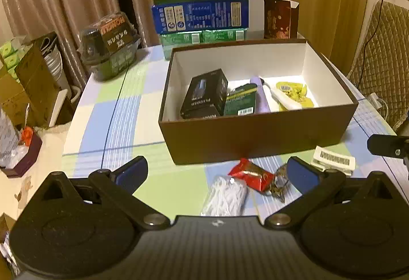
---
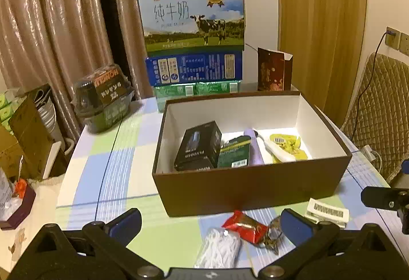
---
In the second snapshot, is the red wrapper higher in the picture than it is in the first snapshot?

no

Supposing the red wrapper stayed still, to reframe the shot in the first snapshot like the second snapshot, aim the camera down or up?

up

